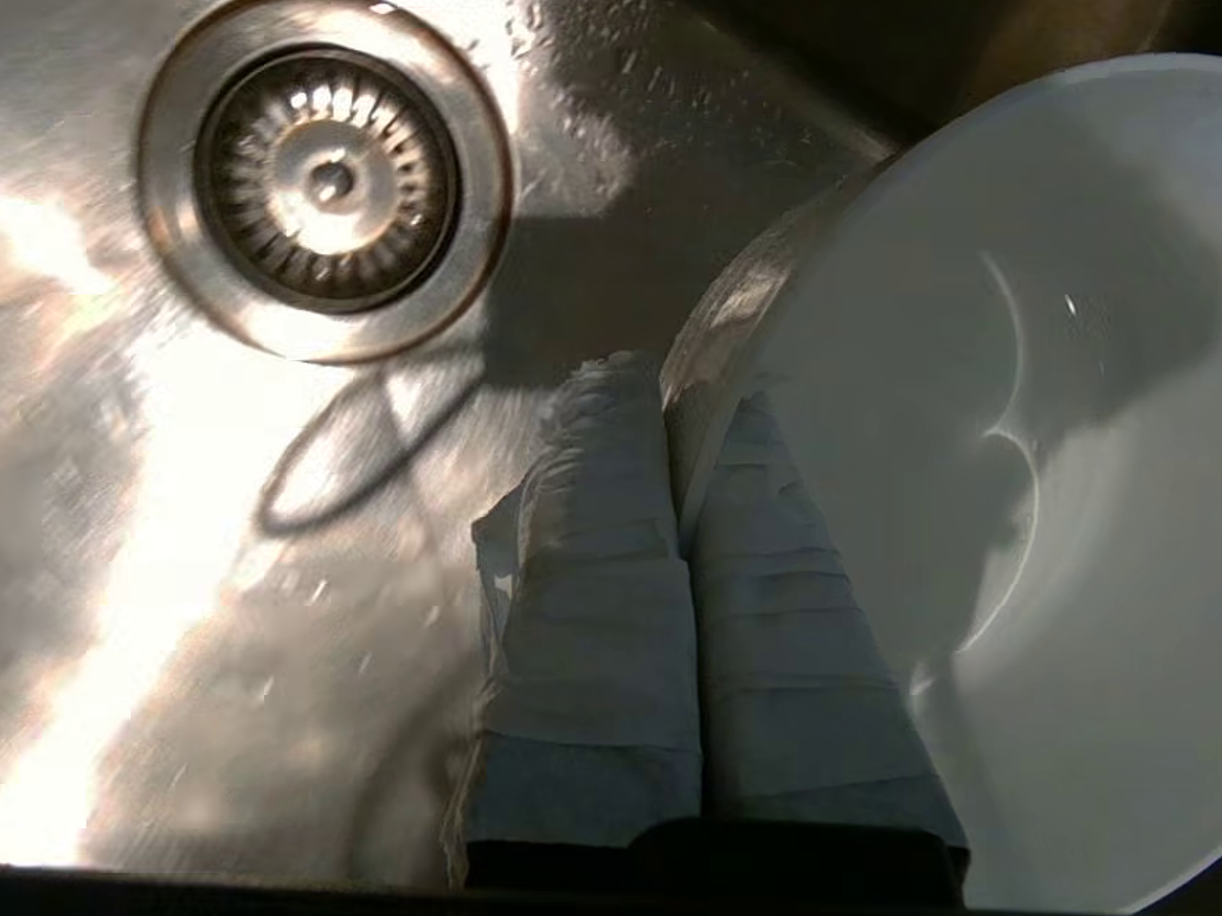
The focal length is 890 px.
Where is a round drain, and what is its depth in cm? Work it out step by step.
Position in the image: (294, 270)
Edge pixels: (139, 174), (506, 174)
Apparent span = 506 - 139 = 367 px
Real span ≈ 11.2 cm
Distance from the camera = focal length × real span / apparent span = 890 × 11.2 / 367 = 27.2 cm
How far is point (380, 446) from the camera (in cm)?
30.1
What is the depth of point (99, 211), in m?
0.27
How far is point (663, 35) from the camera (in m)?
0.29
